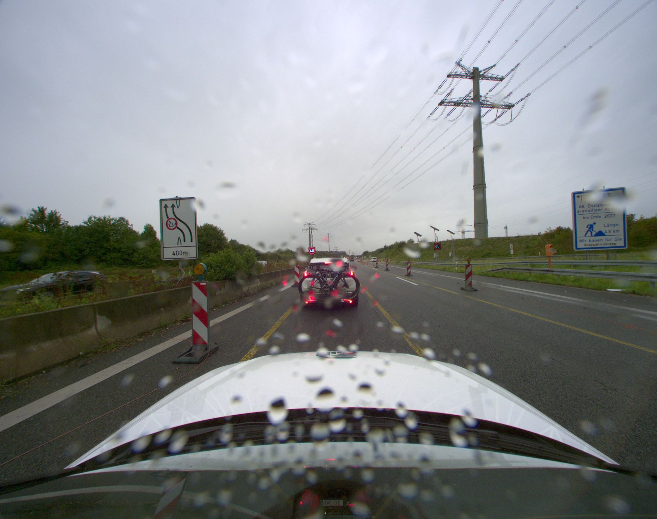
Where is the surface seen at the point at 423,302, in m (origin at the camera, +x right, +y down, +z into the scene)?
(3.04, 1.46, 8.26)

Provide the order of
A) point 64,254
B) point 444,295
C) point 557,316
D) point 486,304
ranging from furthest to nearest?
point 64,254 > point 444,295 > point 486,304 > point 557,316

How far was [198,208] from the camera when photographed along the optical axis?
26.7ft

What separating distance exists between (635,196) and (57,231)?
2940 inches

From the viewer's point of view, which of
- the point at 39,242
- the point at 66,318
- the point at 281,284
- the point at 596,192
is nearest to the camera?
the point at 66,318

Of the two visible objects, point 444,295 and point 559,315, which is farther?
point 444,295

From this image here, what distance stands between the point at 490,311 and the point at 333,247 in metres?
4.64

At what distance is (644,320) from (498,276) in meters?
12.7

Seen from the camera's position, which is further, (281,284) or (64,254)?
(64,254)

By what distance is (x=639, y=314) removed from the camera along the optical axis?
238 inches

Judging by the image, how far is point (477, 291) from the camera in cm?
1070

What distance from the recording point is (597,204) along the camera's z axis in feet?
56.4

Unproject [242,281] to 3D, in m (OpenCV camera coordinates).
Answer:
(-3.83, 0.96, 10.35)

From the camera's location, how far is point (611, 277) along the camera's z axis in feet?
34.4

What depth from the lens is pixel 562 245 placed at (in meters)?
47.7

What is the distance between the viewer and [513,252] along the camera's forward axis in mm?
49333

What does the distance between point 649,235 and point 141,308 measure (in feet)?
212

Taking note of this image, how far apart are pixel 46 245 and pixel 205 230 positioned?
182 feet

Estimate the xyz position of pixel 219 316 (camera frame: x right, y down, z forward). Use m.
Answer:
(-1.91, 0.97, 4.13)

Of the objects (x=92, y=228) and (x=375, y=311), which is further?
(x=92, y=228)

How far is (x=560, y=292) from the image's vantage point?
31.9 ft

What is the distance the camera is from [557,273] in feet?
43.4

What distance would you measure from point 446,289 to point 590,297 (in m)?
4.68
